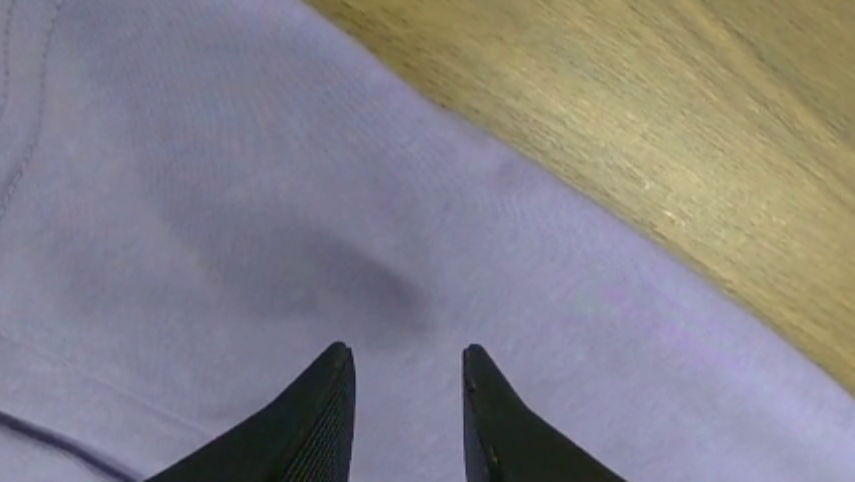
end effector lateral offset to the cloth at pixel column 104, row 185:
left by 56 millimeters
depth at the cloth at pixel column 104, row 185:
147 millimeters
